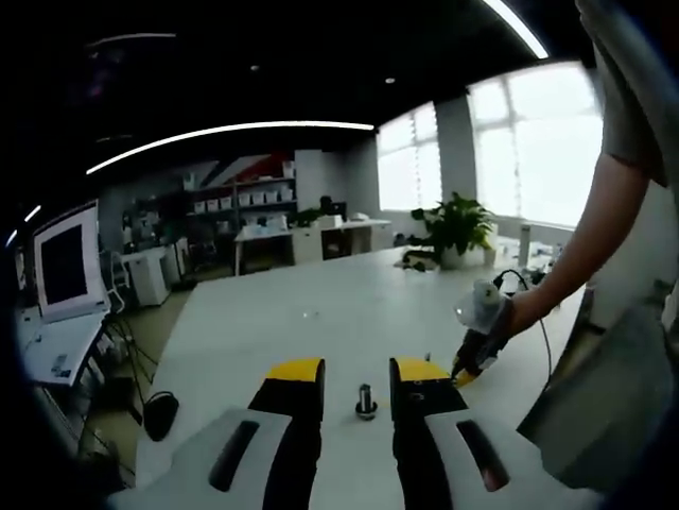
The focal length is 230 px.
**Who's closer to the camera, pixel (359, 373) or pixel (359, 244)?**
Looking at pixel (359, 373) and pixel (359, 244), what sits nearer the lens is pixel (359, 373).

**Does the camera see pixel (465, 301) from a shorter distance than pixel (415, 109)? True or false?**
True.

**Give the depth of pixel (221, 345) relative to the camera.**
Pixel (221, 345) sits 0.49m from the camera.

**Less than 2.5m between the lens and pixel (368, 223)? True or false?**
False.

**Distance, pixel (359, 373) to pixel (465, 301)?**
A straight line from pixel (359, 373) to pixel (465, 301) would be 0.25m long.

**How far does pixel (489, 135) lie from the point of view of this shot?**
Pixel (489, 135) appears at a camera distance of 2.12m.

